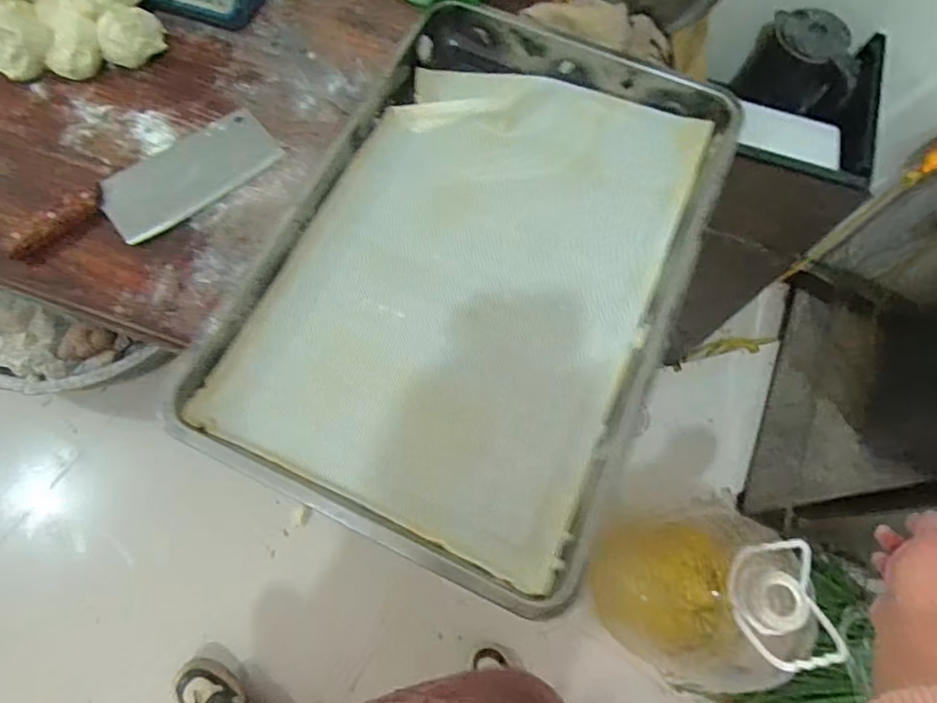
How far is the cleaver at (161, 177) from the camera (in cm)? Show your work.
Edge pixels: (13, 258), (267, 129)
Physical size: about 30.7 cm
Apparent size = sqrt((267 - 13)^2 + (258 - 129)^2) = 285 px
Focal length: about 570 px
Distance from the camera = focal length * physical size / apparent size = 570 * 30.7 / 285 = 61.4 cm
